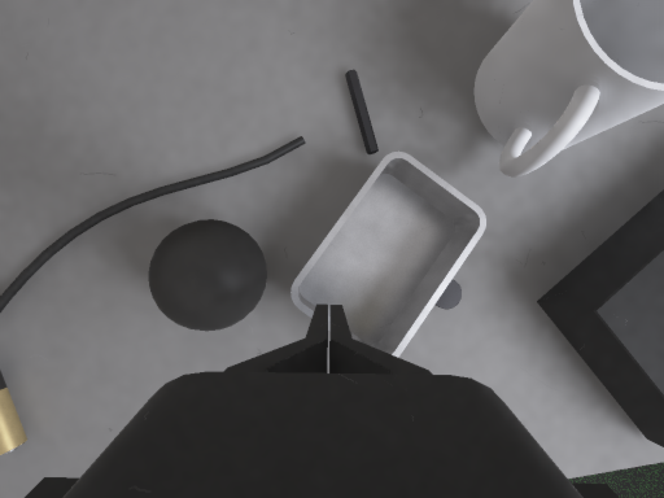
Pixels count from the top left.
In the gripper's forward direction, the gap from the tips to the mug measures 4.2 centimetres.
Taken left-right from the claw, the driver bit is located 1.9 centimetres to the right.
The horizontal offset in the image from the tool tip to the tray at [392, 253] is 3.9 centimetres to the right.
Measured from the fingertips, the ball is 6.0 centimetres away.
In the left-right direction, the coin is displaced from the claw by 7.5 centimetres to the right.
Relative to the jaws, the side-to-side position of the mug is 10.7 centimetres to the right.
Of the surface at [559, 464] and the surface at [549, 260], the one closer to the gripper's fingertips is the surface at [549, 260].
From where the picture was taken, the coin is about 20.7 centimetres away.
